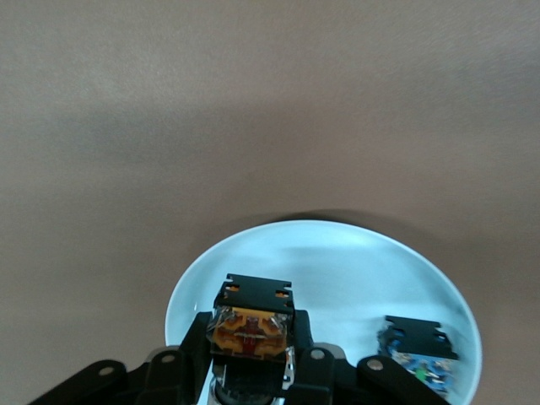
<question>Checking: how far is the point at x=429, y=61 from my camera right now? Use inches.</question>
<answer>around 5.9 inches</answer>
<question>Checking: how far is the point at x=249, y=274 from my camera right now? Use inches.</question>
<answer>around 8.0 inches</answer>
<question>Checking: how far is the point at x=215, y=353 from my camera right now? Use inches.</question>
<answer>around 5.1 inches</answer>
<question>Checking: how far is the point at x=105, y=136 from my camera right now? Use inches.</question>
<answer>around 7.4 inches</answer>
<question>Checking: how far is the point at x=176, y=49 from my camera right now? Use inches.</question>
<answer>around 6.5 inches</answer>
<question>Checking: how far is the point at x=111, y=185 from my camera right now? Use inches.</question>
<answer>around 7.8 inches</answer>
